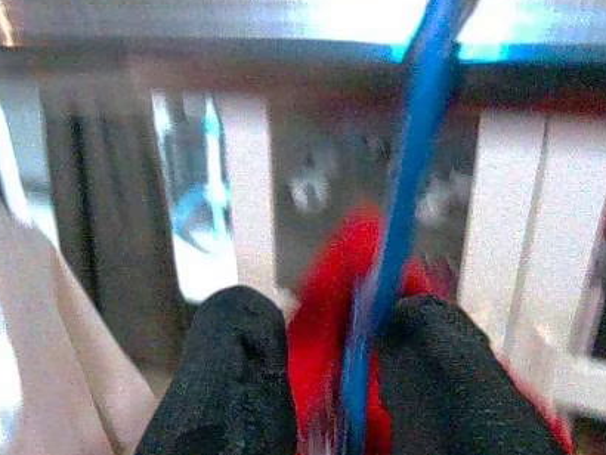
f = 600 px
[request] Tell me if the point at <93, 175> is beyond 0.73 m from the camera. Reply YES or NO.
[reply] YES
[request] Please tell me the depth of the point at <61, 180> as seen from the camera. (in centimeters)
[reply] 112.6 cm
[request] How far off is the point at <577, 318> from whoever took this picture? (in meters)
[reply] 0.613 m
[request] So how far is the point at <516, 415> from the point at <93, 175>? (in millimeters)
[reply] 1115 mm
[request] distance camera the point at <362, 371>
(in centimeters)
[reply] 10.3 cm
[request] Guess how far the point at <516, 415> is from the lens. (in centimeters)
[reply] 6.6 cm
